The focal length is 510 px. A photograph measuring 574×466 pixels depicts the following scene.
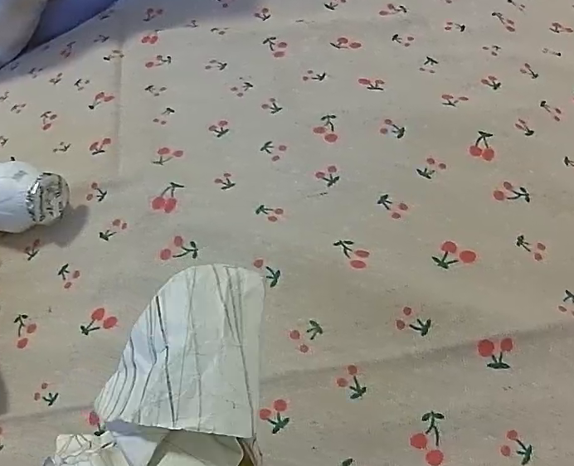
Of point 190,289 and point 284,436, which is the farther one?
point 284,436

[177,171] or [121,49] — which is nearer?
[177,171]

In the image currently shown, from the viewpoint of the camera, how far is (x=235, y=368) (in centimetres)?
10.5

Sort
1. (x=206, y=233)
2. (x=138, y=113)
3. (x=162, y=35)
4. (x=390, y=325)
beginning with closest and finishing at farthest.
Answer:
(x=390, y=325) < (x=206, y=233) < (x=138, y=113) < (x=162, y=35)

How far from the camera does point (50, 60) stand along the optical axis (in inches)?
13.87

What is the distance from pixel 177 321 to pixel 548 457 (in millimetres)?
137

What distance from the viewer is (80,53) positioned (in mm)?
343

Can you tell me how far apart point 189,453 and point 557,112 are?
254 millimetres

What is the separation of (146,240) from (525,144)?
189 millimetres

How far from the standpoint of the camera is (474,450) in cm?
15.7

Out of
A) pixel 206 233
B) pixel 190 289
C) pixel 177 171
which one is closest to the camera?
pixel 190 289

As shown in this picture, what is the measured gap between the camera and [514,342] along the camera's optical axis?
178 mm

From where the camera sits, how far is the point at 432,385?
173 mm

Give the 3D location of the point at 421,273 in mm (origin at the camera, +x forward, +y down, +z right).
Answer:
(200, 14, 54)

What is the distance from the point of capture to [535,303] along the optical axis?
0.609 ft

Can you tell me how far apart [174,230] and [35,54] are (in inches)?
9.94

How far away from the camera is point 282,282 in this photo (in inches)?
8.09

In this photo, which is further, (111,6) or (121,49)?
(111,6)

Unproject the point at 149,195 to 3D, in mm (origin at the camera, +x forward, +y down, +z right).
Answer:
(245, -20, -66)

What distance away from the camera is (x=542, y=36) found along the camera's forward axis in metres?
0.289

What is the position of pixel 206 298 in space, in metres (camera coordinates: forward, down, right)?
(0.111, 0.014, -0.018)

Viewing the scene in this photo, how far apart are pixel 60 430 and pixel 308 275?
0.119 m

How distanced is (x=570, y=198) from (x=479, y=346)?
0.093m
